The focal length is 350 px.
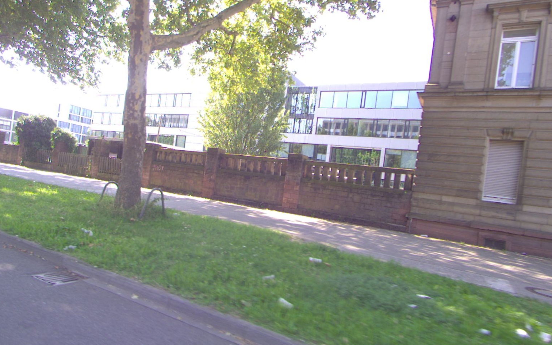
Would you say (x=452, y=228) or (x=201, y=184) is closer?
(x=452, y=228)

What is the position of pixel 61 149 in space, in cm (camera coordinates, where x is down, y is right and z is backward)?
(-159, -1548, -2465)

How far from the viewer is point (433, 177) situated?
45.1 feet

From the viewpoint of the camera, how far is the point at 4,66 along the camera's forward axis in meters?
20.4

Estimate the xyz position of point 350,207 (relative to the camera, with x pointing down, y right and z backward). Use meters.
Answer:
(1.40, 3.09, -15.03)

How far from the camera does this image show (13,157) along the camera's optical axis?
27322mm

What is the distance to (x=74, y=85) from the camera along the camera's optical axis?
70.1 ft

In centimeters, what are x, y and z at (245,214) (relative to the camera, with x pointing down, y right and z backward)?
(154, -118, -1341)

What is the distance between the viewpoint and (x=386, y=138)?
158 ft

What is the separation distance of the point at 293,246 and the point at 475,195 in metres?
8.53

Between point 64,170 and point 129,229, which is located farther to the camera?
point 64,170

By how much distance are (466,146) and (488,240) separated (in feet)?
10.6

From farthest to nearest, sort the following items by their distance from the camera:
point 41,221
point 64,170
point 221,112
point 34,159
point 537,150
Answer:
point 221,112 > point 34,159 > point 64,170 > point 537,150 > point 41,221

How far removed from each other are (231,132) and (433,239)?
22.4 metres

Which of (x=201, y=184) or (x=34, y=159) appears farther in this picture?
(x=34, y=159)

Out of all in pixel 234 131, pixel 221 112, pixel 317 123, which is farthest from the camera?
pixel 317 123

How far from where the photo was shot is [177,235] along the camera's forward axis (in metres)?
7.16

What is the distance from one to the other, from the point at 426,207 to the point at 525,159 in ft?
11.2

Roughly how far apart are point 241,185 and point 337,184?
4.81 m

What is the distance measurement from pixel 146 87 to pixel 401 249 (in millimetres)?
7980

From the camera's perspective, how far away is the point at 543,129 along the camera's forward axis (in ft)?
40.9

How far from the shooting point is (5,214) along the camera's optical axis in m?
7.12

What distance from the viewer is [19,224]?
20.3 ft
